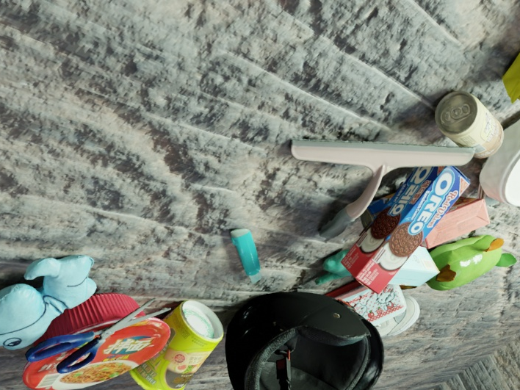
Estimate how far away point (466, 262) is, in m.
1.28
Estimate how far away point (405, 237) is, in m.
0.92
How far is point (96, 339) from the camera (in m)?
0.80
